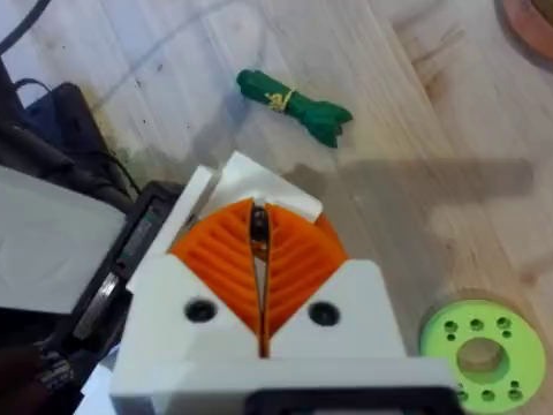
**Question:** Calculate the distance from the surface at (484, 51) to the surface at (467, 93). Give it in mm. Leave out the unit.
**Answer:** 34

**Question:** Is the surface at (467, 93) out past 200 mm from the camera? Reply YES or NO.
**Answer:** YES.

**Question:** From where this photo was taken, how far away is the surface at (214, 110), in mm? Leave out the unit.
**Answer:** 393

**Question:** In this image, which is closer: the surface at (484, 51) or the surface at (336, 375)?
**Answer:** surface at (336, 375)

**Question:** I want to know how far the surface at (150, 170) is from the camera. Give it in mm. Leave out the unit.
**Answer:** 414

